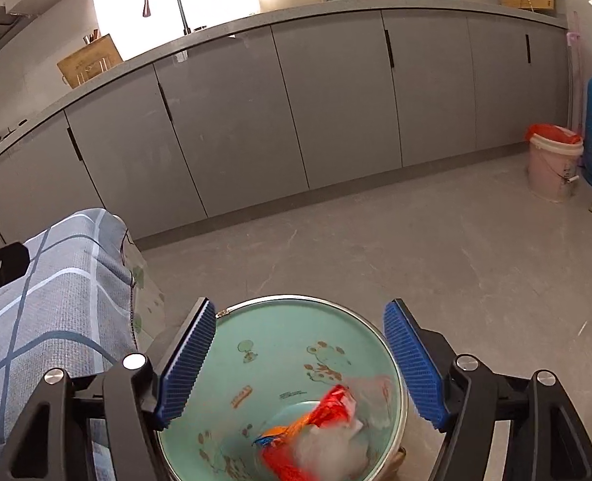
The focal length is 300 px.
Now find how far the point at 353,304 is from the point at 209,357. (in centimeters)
55
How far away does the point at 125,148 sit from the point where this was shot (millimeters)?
965
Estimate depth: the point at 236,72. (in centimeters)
89
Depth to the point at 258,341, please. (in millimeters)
325
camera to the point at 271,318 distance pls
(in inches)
12
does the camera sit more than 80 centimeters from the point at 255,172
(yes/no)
yes
